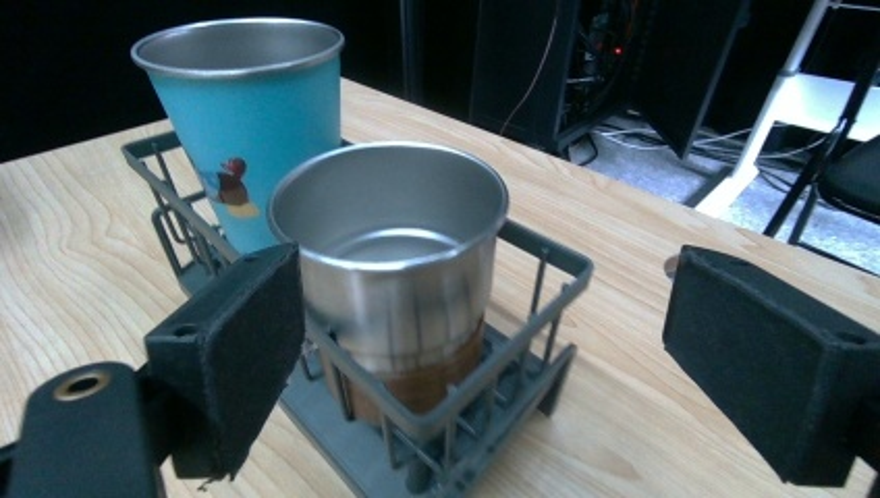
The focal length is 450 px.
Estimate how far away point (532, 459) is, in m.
0.211
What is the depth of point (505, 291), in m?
0.301
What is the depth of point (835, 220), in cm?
141.3
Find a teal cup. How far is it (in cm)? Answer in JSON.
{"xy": [243, 73], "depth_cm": 16.1}
